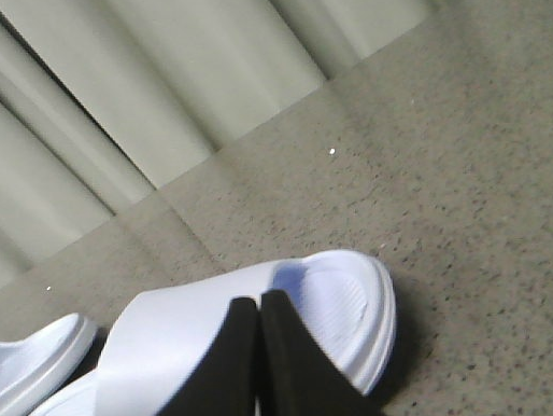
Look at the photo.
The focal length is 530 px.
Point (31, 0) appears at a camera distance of 23.0 inches.
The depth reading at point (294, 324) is 3.8 inches.
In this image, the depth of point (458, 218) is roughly 10.4 inches.
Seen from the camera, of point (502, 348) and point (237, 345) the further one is point (502, 348).
